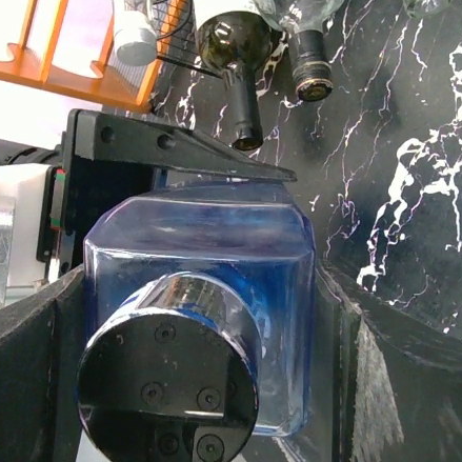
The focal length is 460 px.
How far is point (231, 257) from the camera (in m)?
0.125
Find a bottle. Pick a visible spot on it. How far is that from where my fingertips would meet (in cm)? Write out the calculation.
Where the fingertips would meet: at (207, 268), depth: about 14.9 cm
Bottle: at (232, 27), depth: about 41.8 cm
Forward = object depth - fingertip depth = 41.8 - 14.9 = 26.9 cm
Right of the fingertips: about 0.9 cm
Down from the fingertips: about -18.9 cm
Distance = sqrt(forward^2 + right^2 + down^2) = sqrt(26.9^2 + 0.9^2 + (-18.9)^2) = 32.9 cm
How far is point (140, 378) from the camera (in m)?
0.100
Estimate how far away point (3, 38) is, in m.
0.564
